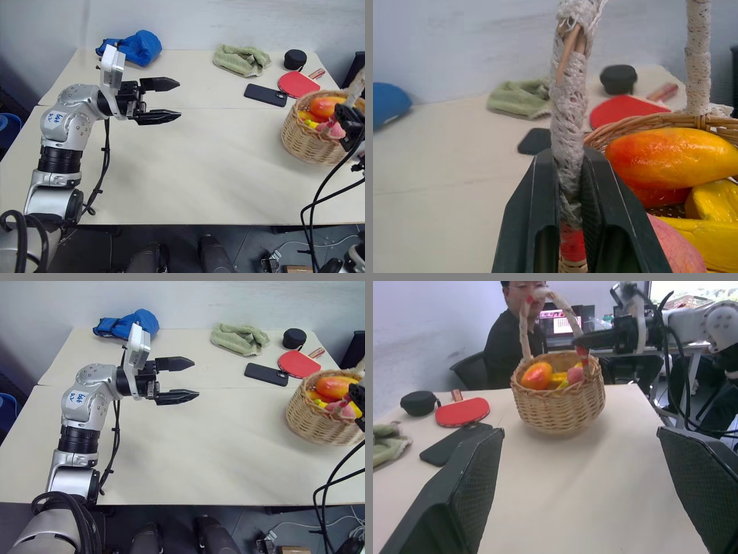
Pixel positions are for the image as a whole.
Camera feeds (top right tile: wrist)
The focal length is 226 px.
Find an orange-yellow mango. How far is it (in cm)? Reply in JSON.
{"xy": [670, 157], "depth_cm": 18.1}
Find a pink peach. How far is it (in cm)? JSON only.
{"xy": [675, 252], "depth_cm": 12.4}
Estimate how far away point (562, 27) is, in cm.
7.3
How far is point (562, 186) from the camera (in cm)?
8.0
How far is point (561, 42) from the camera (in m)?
0.07
